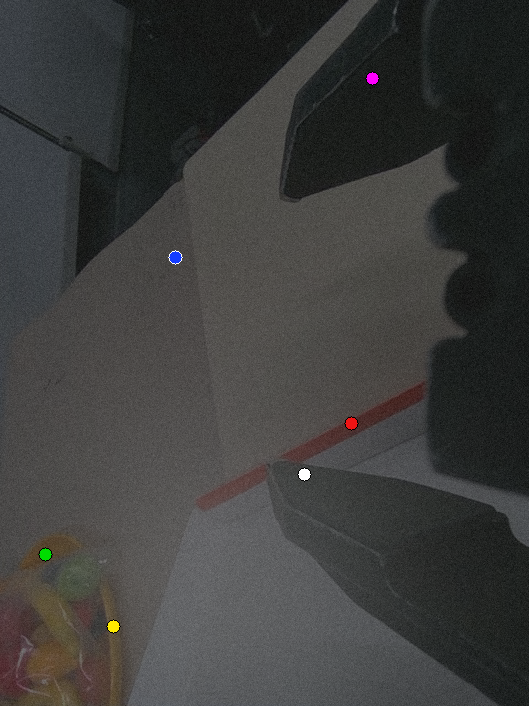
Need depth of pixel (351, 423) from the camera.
Judging by eye, pixel (351, 423) is 20.1 centimetres from the camera.
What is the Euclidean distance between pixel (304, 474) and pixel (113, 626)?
Measured point to point, pixel (304, 474) and pixel (113, 626) are 28.7 centimetres apart.
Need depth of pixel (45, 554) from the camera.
Judging by eye, pixel (45, 554) is 38.7 centimetres from the camera.
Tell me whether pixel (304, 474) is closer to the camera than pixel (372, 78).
no
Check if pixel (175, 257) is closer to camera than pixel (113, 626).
no
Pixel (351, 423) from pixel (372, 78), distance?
Measured point to point, pixel (351, 423) and pixel (372, 78) are 15.6 centimetres apart.
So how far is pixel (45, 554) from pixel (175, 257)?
As the crow flies, pixel (45, 554) to pixel (175, 257) is 29.3 centimetres.
